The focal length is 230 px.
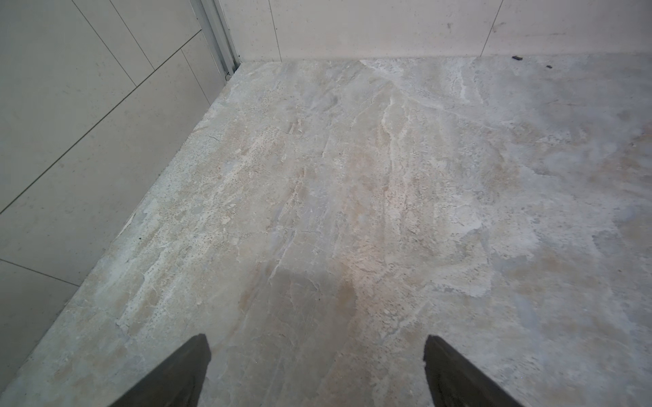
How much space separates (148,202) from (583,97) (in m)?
0.440

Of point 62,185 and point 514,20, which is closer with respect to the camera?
point 62,185

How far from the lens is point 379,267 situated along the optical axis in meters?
0.163

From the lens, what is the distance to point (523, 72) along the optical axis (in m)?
0.254

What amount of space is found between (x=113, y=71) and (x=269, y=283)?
0.897 feet

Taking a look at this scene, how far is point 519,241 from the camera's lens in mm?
160

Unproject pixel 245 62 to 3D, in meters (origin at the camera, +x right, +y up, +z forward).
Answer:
(-0.118, 0.233, 0.379)

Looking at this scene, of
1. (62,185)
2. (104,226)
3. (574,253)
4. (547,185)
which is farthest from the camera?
(104,226)

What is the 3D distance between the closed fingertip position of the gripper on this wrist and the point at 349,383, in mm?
58

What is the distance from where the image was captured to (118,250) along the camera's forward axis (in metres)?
0.206

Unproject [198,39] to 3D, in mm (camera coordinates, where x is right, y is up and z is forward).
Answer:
(-172, 236, 334)

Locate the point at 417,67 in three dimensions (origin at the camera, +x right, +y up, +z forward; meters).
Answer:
(0.126, 0.169, 0.285)

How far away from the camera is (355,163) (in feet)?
0.710

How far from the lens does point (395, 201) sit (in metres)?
0.189

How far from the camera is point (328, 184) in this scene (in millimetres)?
208

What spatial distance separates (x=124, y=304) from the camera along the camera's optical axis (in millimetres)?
176

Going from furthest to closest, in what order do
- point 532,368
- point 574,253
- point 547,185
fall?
point 547,185, point 574,253, point 532,368

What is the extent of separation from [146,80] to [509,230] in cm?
39.5

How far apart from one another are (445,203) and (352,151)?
0.094m

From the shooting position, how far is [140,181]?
0.271 metres

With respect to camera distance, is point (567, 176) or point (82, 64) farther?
point (82, 64)

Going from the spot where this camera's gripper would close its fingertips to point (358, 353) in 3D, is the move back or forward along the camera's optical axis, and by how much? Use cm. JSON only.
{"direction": "forward", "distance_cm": 4.4}

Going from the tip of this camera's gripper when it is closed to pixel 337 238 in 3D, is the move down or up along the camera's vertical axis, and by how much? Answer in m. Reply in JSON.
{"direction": "up", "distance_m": 0.032}

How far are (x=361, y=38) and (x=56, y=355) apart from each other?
45.4 cm

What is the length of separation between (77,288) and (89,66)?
20.2cm

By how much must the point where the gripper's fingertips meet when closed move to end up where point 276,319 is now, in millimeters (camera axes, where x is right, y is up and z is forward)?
(-26, -16, 60)

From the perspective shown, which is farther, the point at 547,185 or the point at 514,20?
the point at 514,20
